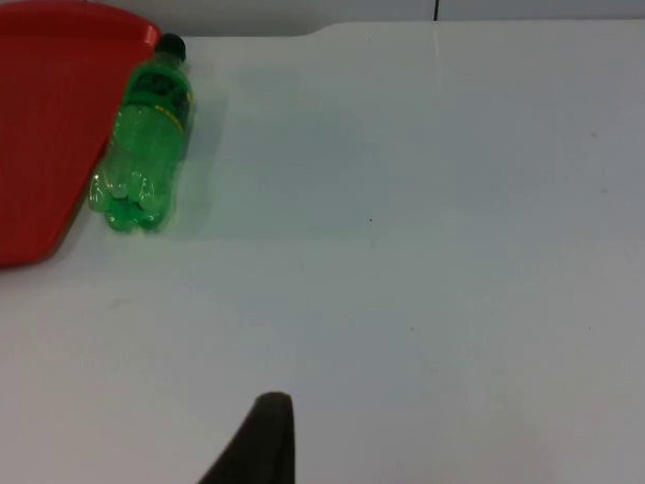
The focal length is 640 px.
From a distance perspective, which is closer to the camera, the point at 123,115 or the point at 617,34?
the point at 123,115

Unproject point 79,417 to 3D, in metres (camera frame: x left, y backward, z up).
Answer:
(0.162, -0.424, -0.117)

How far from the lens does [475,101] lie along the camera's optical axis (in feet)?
2.101

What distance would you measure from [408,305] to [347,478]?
13.9 centimetres

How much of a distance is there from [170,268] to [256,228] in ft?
0.254

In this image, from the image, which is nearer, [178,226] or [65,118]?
[178,226]

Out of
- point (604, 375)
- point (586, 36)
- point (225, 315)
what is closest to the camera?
point (604, 375)

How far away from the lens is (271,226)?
53.5cm

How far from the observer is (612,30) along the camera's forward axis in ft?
2.352

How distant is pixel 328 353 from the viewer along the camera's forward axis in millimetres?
450

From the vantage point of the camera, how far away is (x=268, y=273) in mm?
500

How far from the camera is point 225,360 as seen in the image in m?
0.449

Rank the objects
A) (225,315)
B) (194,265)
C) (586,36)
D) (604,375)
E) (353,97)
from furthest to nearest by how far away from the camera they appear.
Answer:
(586,36)
(353,97)
(194,265)
(225,315)
(604,375)

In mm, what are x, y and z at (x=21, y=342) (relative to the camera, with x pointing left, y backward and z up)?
(219, -465, -73)

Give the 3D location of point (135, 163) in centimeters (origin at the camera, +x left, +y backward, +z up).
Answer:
(15.0, -51.7, 6.3)

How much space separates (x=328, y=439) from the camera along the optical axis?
0.407m

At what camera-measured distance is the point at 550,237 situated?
51.7cm

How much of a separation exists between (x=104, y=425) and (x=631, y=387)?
1.146ft

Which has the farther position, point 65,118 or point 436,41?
point 436,41

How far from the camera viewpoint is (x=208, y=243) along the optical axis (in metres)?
0.524

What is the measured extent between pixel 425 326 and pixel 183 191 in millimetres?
248

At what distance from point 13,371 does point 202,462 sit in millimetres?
158

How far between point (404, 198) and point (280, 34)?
0.317 m
